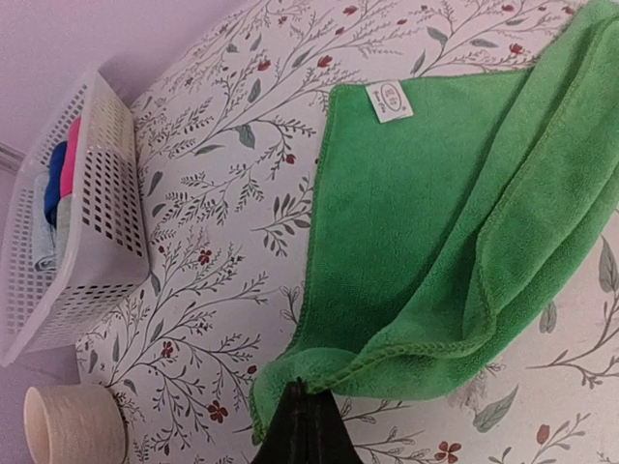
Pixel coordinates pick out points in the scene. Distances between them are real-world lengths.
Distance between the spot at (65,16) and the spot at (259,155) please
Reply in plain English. I get 37.6 cm.
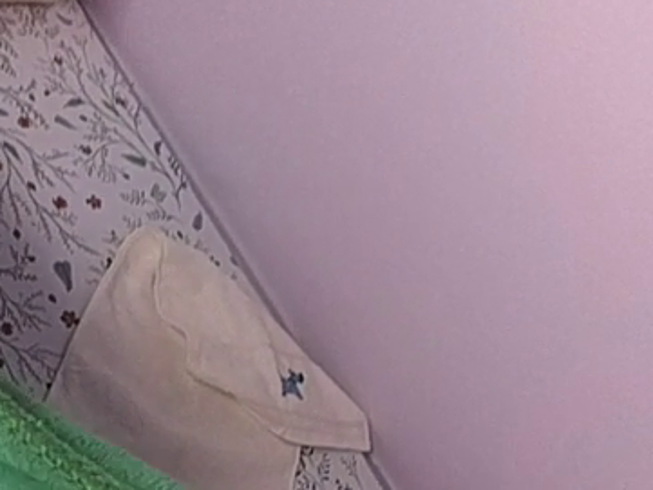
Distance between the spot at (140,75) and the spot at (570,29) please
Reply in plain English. I get 52.0 cm.
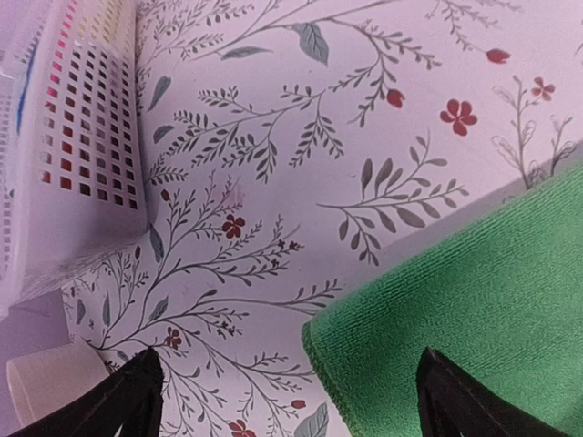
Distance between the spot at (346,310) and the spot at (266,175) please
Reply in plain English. I get 8.2 cm.
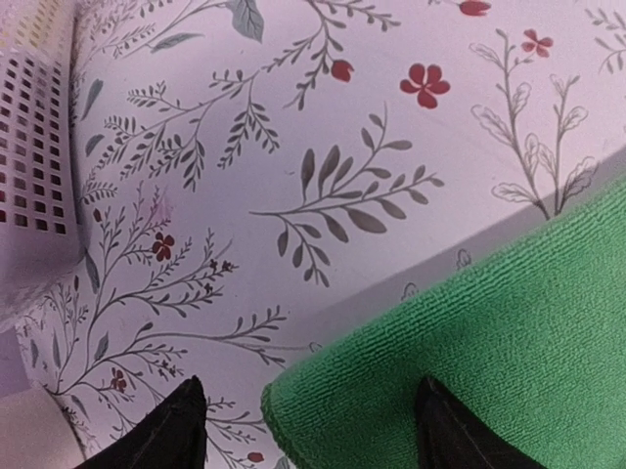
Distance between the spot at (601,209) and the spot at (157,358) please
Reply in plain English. I get 18.5 cm.
